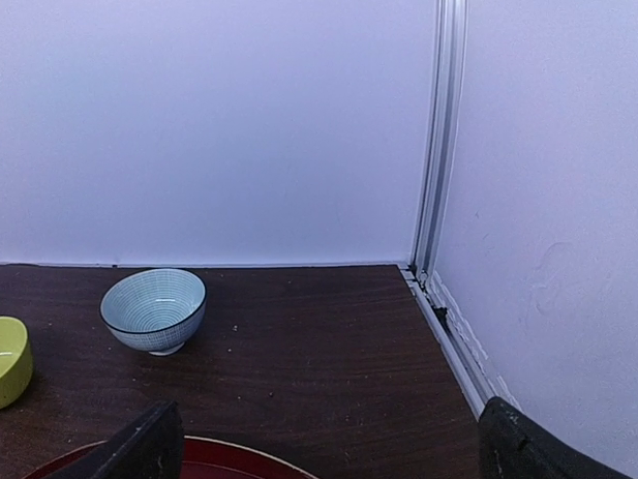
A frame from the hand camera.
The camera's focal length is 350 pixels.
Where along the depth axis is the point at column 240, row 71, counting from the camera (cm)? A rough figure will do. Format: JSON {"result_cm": 40}
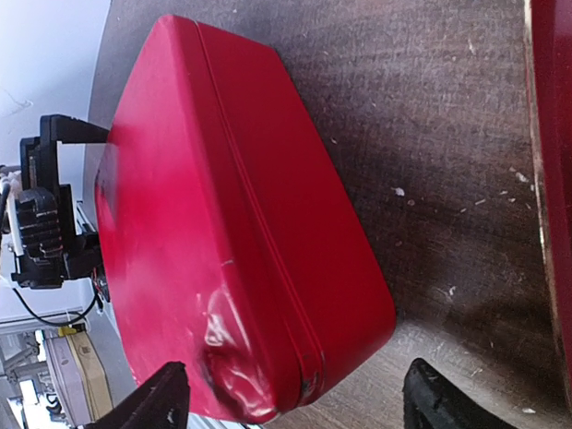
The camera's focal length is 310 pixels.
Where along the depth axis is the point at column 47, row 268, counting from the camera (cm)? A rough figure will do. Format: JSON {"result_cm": 37}
